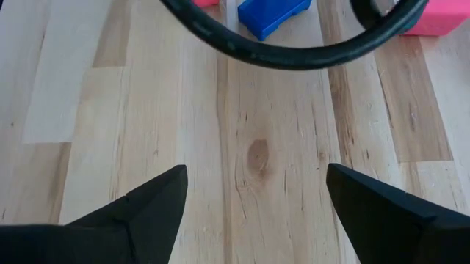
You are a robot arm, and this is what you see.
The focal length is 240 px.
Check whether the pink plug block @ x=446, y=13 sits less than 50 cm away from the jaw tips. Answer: Yep.
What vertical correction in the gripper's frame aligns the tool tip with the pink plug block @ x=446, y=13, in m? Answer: 0.079 m up.
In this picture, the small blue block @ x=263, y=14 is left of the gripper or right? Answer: Right.
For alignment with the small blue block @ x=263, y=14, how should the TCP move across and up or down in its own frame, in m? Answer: 0.010 m right, 0.080 m up.
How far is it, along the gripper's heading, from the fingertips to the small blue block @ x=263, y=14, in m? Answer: 0.137 m.
